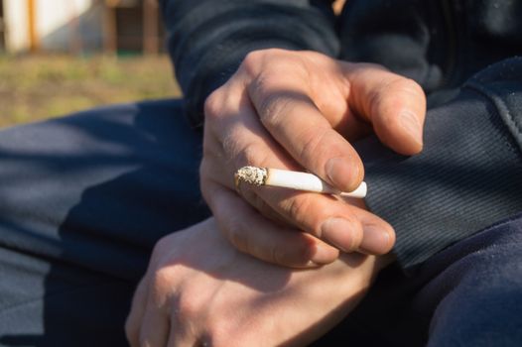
Question: How far would I have to move to get from the point at (394,286) to the white cigarette paper at pixel (293,180) in a straight line in inches? Reply in plain English.
Answer: Just about 4.5 in.

Question: How far would I have to move to get from the point at (84,207) to the point at (292,183) in a straight line in inches? Reply in plain English.
Answer: Just about 9.1 in.

Question: Which is farther out, the point at (292,183) or the point at (84,207)? Reply in plain English.
Answer: My answer is the point at (84,207).

Question: How far is the point at (296,96) from where the picture was taken in inches? Reply in plain English.
Answer: Around 23.3 in.

Question: does the white cigarette paper sit further than 40 in away from the lens
Answer: no

